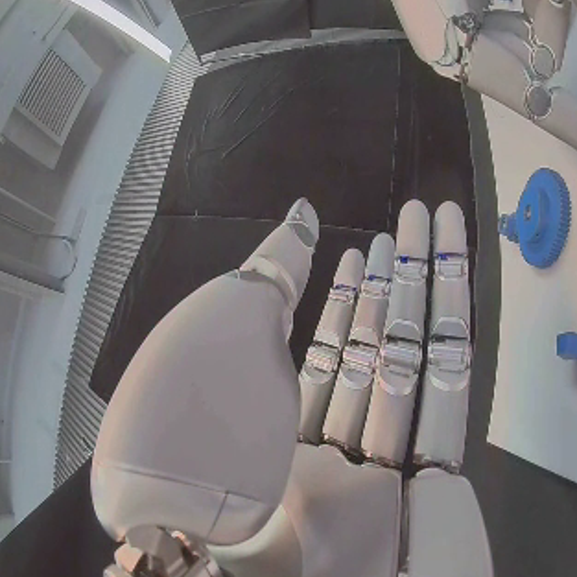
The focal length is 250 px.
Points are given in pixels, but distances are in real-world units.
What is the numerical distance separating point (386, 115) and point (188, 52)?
126.4 centimetres

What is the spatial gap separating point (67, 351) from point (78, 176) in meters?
0.904

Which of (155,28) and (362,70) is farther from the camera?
(155,28)

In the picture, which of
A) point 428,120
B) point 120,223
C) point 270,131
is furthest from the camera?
point 120,223

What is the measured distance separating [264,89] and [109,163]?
3.397 ft

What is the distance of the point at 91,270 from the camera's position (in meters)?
1.133

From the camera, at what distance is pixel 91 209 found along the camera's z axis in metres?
1.201

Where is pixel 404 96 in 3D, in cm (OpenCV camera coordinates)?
(37.4, -48.6, 67.3)

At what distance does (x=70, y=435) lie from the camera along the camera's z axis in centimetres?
96.9

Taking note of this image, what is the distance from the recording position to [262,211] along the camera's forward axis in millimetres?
767

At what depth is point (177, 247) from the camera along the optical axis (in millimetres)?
879

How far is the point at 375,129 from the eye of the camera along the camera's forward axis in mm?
686

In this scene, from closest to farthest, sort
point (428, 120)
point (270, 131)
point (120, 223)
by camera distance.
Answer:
point (428, 120), point (270, 131), point (120, 223)

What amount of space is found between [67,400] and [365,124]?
5.829 ft

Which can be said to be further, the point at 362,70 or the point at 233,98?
the point at 233,98

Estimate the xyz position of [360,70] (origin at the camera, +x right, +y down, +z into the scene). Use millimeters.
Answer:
(258, -605, 743)

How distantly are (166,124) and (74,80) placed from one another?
3.135 ft

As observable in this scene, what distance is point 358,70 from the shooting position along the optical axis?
74.6 cm

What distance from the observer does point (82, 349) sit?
3.427 ft

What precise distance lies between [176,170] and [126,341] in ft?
2.033

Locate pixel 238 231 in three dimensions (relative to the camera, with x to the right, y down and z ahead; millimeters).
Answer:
(-157, -146, 786)

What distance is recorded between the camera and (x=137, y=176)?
3.656 ft

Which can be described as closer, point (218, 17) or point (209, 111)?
point (218, 17)
